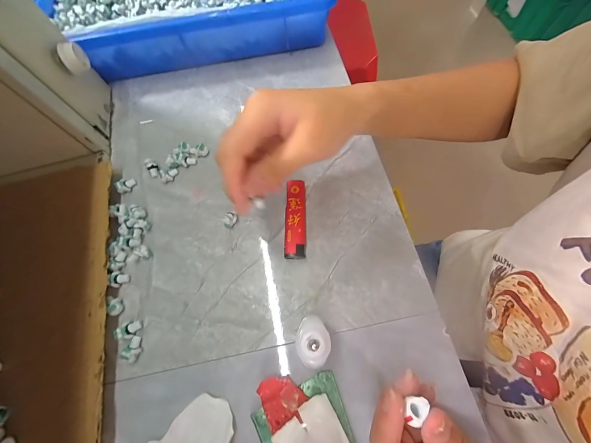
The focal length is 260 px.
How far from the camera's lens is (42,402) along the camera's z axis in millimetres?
205

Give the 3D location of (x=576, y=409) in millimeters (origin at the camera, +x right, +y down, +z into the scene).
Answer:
(202, 135, 188)

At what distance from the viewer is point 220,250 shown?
0.252m

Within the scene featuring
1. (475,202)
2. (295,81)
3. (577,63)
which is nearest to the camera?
(577,63)

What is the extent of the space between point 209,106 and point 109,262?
8.05 inches

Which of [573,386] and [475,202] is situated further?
[475,202]

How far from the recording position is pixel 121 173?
0.296m

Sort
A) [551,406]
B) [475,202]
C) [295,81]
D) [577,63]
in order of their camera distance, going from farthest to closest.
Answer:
[475,202], [295,81], [551,406], [577,63]

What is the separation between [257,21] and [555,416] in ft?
1.531

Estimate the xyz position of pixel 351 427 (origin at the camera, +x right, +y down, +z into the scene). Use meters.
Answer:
(0.040, 0.149, 0.190)

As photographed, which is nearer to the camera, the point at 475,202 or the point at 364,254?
the point at 364,254

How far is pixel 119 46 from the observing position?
30.4 cm

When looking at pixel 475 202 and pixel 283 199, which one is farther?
pixel 475 202

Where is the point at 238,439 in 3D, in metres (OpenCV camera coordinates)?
(-0.042, 0.161, 0.194)

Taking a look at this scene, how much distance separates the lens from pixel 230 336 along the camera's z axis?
0.728 feet

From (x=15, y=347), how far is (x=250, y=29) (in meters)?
0.389

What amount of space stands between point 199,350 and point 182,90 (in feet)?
0.992

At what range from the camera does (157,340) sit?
0.226 m

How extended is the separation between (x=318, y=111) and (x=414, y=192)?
439 mm

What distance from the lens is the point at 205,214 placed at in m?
0.268

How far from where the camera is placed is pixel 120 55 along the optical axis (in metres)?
0.318

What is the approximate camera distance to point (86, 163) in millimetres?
287

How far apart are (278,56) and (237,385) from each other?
1.213ft
